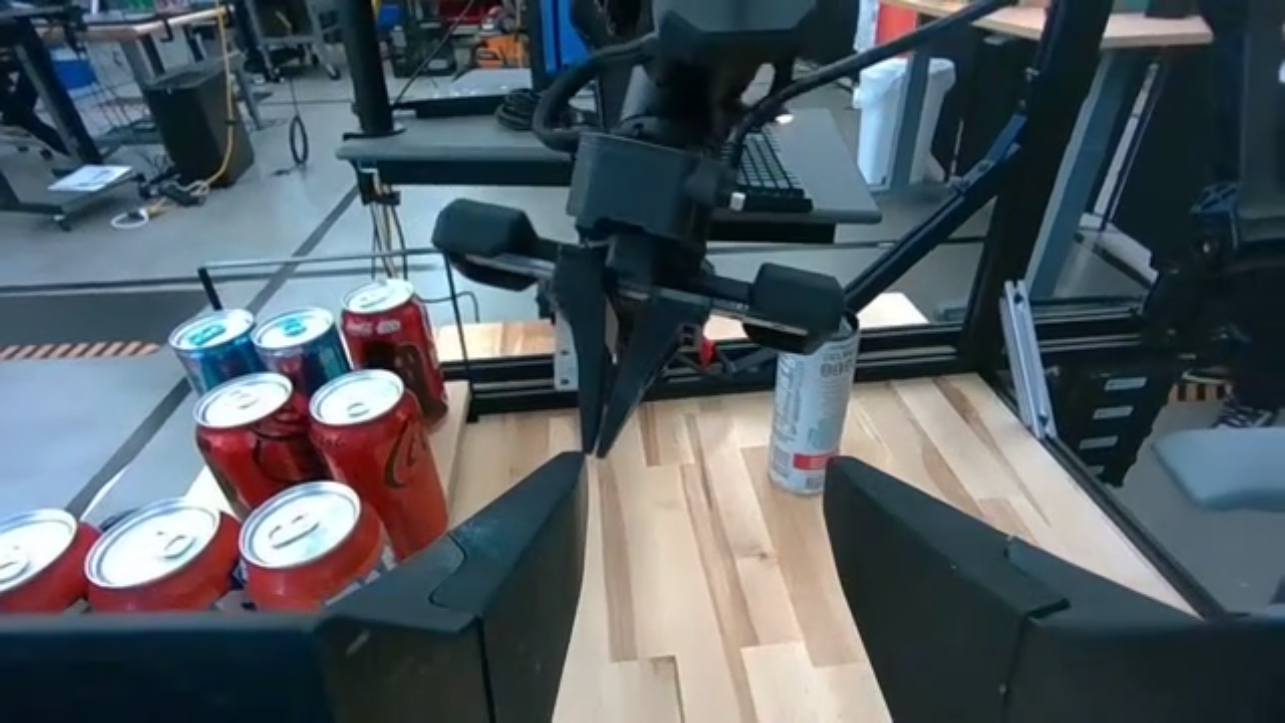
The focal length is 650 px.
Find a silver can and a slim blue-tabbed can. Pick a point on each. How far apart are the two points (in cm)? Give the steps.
Silver can: pixel (814, 378), depth ≈ 47.7 cm
Slim blue-tabbed can: pixel (211, 342), depth ≈ 43.1 cm
Difference in the image plane ≈ 41.4 cm
Depth difference = 47.7 − 43.1 = 4.6 cm
Total distance = √(difference in the image plane² + depth difference²) = √(41.4² + 4.6²) = 41.7 cm
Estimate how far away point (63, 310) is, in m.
2.638
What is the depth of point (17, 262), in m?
3.005
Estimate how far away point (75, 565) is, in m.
0.301
